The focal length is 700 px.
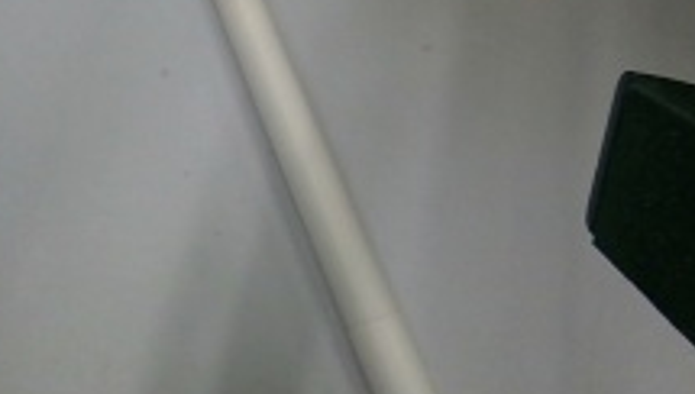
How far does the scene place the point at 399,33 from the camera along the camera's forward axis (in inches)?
8.20

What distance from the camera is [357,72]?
0.655 ft

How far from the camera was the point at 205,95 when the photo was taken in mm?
185

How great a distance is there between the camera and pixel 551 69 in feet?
0.71

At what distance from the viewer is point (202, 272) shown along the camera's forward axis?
167 millimetres

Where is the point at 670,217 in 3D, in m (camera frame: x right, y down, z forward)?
(0.037, 0.002, 0.090)

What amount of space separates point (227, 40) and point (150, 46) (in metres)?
0.02

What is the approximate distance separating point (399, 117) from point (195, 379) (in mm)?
88

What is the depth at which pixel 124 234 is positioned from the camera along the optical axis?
165 mm

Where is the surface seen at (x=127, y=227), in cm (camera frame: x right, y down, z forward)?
(-5.4, 0.8, 16.6)

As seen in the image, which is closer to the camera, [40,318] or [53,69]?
[40,318]

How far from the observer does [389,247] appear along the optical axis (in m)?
0.18

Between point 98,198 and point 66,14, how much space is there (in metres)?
0.06

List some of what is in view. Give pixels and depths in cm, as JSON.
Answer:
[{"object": "pen", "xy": [315, 182], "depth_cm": 17.5}]

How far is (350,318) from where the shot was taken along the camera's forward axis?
0.17 metres

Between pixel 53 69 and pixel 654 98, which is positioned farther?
pixel 53 69

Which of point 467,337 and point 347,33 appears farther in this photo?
point 347,33
